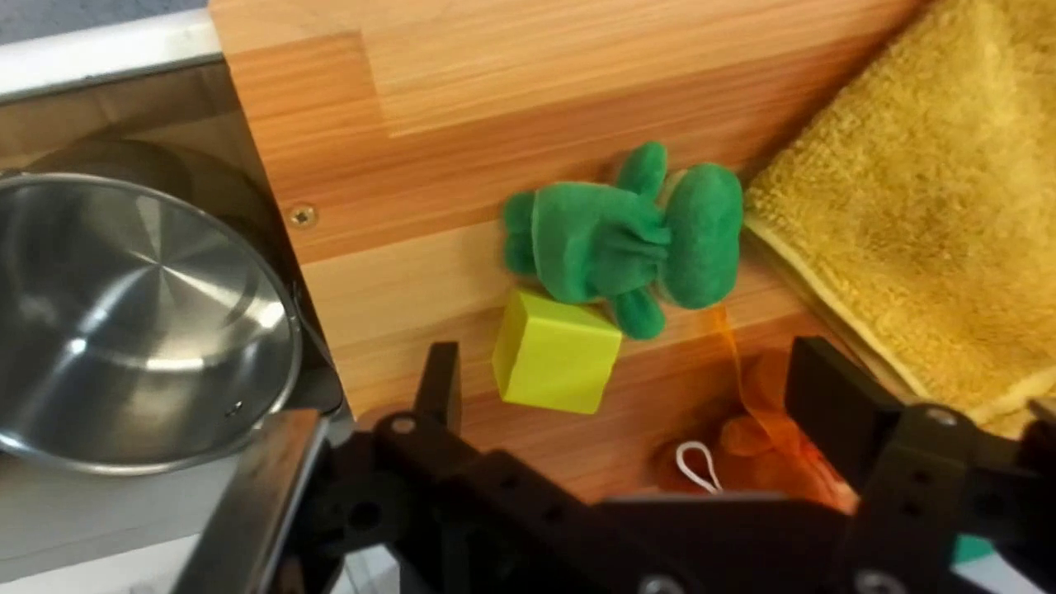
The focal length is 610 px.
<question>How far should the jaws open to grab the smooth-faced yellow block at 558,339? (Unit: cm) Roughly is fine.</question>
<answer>About 4cm</answer>
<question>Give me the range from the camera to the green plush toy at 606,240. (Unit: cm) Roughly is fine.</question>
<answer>About 18cm</answer>
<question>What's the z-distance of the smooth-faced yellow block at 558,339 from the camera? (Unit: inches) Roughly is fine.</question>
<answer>About 7in</answer>
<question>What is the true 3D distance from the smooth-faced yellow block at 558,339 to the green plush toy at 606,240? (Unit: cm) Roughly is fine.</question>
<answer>About 3cm</answer>
